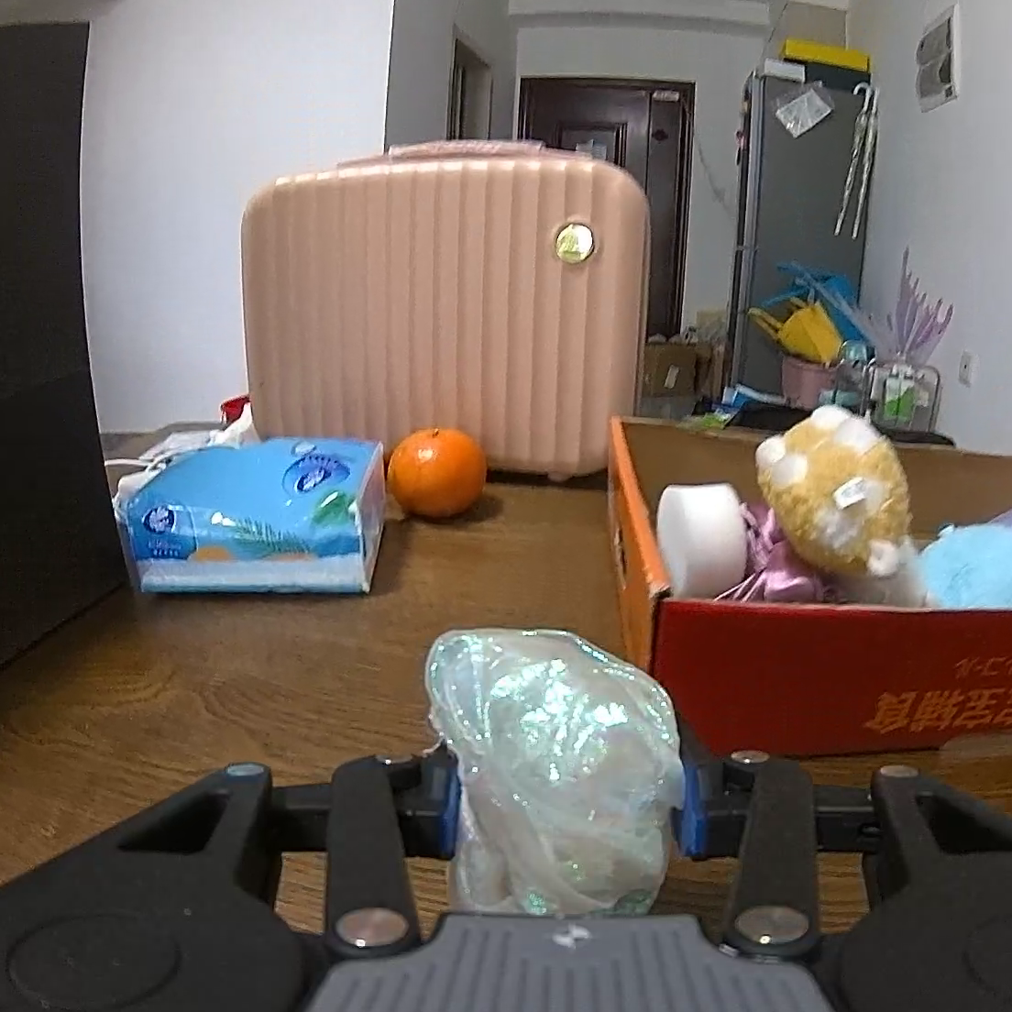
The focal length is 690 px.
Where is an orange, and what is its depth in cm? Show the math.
Position in the image: (437, 471)
Edges: (437, 427), (437, 520)
Size in the image = 520 - 427 = 93 px
Actual size ≈ 6.0 cm
Distance = focal length × actual size / size in the image = 690 × 6.0 / 93 = 44.5 cm
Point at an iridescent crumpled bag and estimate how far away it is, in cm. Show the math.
Position in the image: (556, 772)
Edges: (458, 774), (682, 768)
Size in the image = √((682 - 458)² + (774 - 768)²) = 224 px
Actual size ≈ 3.8 cm
Distance = focal length × actual size / size in the image = 690 × 3.8 / 224 = 11.7 cm
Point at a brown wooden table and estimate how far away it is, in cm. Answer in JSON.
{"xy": [167, 670], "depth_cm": 27.6}
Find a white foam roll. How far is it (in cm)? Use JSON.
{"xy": [703, 533], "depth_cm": 31.9}
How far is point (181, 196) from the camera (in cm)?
235.8
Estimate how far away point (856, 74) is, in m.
2.291
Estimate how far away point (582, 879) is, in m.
0.105
